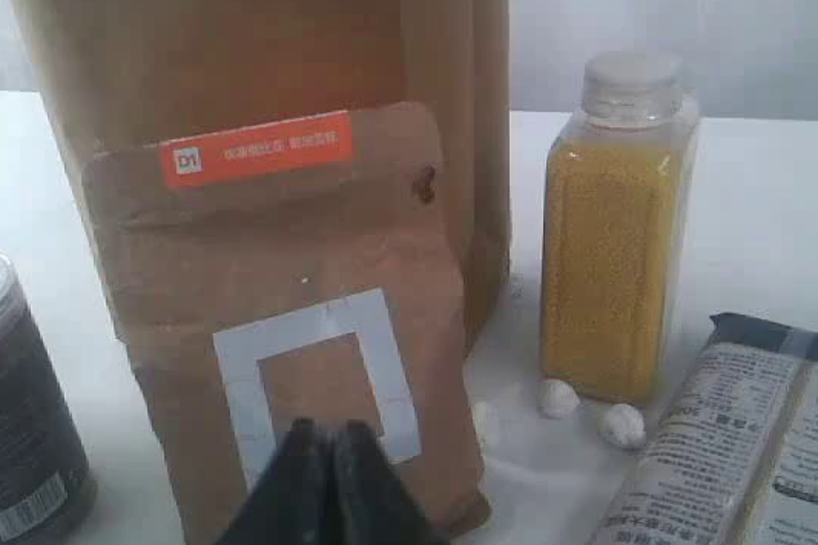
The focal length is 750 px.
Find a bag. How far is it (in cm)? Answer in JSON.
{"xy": [284, 284], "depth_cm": 26.8}
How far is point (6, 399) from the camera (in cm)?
30.2
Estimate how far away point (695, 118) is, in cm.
33.3
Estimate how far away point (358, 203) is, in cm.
27.0
